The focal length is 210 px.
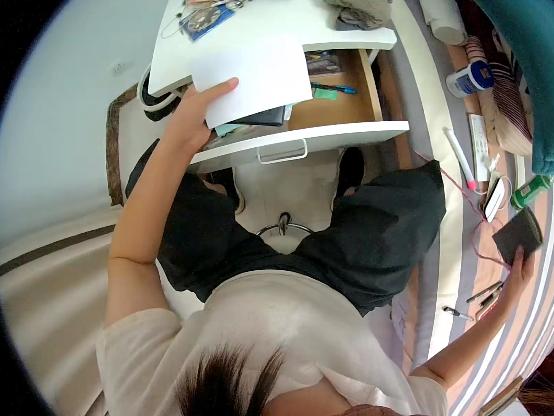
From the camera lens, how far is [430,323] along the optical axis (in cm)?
35.5

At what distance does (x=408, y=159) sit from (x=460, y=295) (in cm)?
34.7

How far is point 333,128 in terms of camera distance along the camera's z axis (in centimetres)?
30.1

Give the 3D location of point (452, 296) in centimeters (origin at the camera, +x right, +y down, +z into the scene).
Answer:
(39.2, 20.5, 32.8)

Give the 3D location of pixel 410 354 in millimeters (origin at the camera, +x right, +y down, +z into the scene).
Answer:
(375, 439, 421)

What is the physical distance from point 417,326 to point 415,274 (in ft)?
0.50

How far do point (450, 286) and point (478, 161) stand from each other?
28.3 cm

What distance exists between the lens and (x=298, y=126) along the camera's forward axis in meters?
0.43

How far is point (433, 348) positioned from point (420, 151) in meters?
0.49

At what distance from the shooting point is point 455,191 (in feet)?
0.97

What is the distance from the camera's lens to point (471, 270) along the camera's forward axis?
0.31 m

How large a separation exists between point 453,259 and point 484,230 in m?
0.11

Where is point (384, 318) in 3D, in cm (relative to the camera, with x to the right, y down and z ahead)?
(46.4, 49.7, 76.4)

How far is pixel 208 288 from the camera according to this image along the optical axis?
40.0 cm

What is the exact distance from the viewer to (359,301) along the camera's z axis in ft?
1.16

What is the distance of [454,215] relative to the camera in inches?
12.02

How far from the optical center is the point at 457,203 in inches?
11.83
